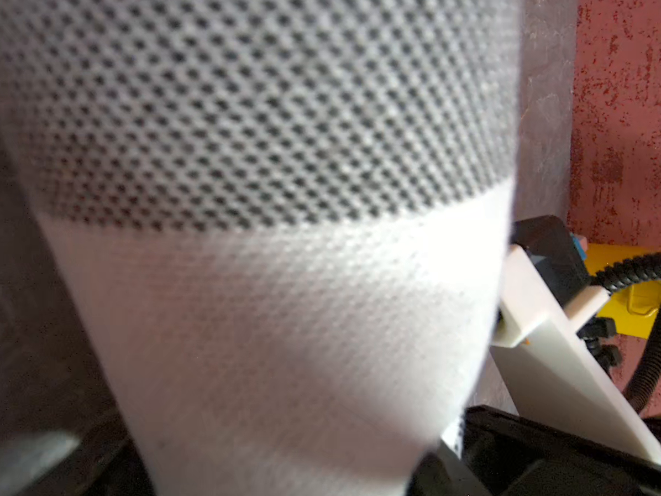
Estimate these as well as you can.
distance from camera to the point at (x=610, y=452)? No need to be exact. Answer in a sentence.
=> The point at (x=610, y=452) lies at roughly 15 centimeters from the camera.
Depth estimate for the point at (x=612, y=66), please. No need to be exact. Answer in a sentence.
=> The camera sees the point at (x=612, y=66) at a depth of 51 centimeters.
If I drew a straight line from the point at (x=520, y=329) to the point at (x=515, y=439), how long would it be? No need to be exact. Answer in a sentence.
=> The distance separating the point at (x=520, y=329) and the point at (x=515, y=439) is roughly 5 centimeters.
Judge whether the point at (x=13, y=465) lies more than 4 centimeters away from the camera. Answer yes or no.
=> Yes
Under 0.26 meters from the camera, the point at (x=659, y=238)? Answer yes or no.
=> No
